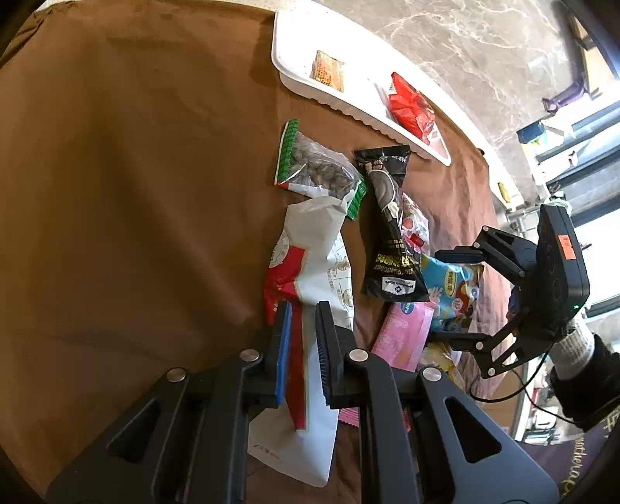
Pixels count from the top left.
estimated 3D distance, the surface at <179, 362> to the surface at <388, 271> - 6.5 inches.
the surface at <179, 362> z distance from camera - 4.5 inches.
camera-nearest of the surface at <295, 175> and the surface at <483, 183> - The surface at <295, 175>.
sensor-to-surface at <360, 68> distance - 12.4 inches.
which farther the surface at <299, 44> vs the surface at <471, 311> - The surface at <299, 44>.
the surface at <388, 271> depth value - 7.4 inches.
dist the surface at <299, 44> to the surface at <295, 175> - 10.2 inches.
